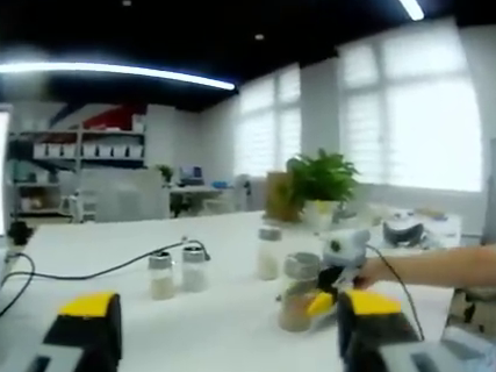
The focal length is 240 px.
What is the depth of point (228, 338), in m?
0.319
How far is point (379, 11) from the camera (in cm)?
177.9
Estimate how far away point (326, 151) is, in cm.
286.8
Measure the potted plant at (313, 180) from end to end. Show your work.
Real size ≈ 31.2 cm
Edges: (289, 161), (340, 202)
Size in the image = √((340 − 289)² + (202 − 161)²) = 65 px
